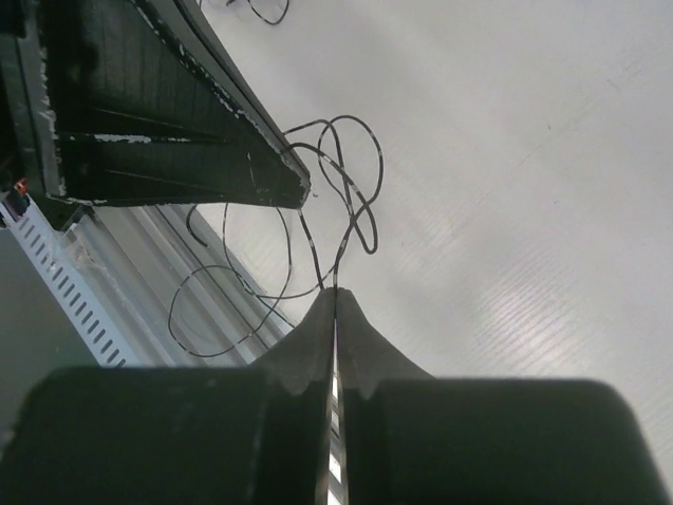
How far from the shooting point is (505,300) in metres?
0.270

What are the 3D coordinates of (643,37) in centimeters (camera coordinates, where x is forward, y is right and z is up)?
(25.4, 19.0, 13.3)

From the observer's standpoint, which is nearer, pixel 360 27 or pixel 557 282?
pixel 557 282

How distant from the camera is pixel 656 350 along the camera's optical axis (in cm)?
24.4

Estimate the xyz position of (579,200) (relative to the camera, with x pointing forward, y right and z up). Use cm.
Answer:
(26.0, 15.4, 3.3)

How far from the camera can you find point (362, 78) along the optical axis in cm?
30.6

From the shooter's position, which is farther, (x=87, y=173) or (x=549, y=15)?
(x=549, y=15)

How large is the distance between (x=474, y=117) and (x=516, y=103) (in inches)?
1.08

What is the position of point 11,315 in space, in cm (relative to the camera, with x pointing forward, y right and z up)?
(40.3, -32.2, -6.2)

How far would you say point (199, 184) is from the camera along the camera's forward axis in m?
0.140

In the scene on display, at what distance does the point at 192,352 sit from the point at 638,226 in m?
0.331

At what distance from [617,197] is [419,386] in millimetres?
281

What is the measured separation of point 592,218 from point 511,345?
95 mm

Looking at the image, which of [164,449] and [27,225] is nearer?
[164,449]

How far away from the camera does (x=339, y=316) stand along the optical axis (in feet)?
0.388

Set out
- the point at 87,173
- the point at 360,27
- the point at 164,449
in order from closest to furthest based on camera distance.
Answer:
1. the point at 164,449
2. the point at 87,173
3. the point at 360,27

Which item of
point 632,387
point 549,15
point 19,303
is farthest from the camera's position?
point 19,303

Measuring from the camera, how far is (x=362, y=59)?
30.7 centimetres

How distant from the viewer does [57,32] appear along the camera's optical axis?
0.097m

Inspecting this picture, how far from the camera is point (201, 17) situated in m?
0.120

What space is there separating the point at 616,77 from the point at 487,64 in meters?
0.078

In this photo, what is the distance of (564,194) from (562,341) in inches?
3.69

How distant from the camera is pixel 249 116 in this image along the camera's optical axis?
0.127m
